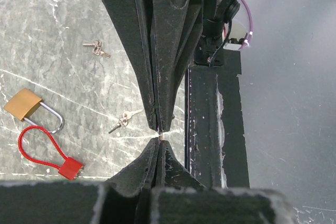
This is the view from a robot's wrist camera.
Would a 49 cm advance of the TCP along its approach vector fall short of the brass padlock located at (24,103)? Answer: No.
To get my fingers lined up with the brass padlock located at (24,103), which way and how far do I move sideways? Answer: 28.2 cm to the left.
